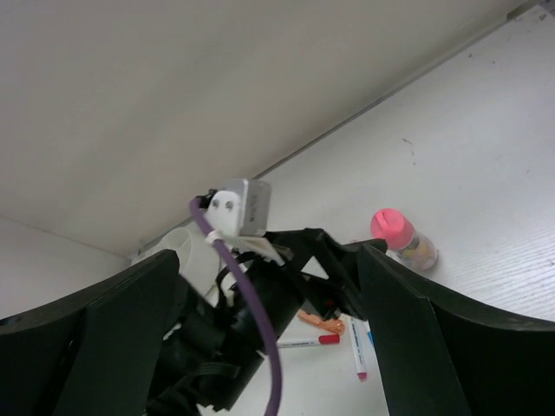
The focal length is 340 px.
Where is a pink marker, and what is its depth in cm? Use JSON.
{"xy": [324, 340], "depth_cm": 49.9}
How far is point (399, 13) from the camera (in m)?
0.558
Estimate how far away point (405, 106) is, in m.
0.614
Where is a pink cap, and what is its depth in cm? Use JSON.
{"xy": [390, 225], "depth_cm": 38.4}
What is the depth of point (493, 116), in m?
0.499
